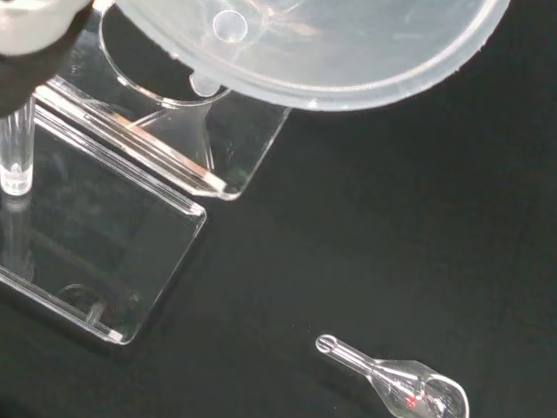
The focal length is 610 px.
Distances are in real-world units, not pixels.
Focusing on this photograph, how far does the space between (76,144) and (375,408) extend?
243 mm

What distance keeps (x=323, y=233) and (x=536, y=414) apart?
0.191 metres

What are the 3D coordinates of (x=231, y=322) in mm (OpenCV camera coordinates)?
(-28, 68, 364)

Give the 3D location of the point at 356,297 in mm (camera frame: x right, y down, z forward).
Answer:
(51, 58, 402)

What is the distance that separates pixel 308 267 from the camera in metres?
0.397

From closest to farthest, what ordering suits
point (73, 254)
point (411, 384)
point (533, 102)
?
1. point (73, 254)
2. point (411, 384)
3. point (533, 102)

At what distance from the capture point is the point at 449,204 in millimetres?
461

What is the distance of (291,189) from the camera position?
1.362ft

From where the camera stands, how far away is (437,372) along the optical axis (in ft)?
1.269

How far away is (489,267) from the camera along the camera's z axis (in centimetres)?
45.2

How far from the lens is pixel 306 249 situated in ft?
1.318

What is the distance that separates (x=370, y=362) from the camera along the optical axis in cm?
38.4

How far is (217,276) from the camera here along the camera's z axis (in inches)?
14.65

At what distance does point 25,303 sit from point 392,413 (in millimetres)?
224

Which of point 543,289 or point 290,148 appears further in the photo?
point 543,289

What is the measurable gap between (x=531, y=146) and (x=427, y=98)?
102 millimetres

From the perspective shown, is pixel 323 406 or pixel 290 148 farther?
pixel 290 148

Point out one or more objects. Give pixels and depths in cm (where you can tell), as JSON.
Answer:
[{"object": "stand", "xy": [85, 258], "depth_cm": 34.7}, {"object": "small clear glass scoop", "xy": [405, 393]}]
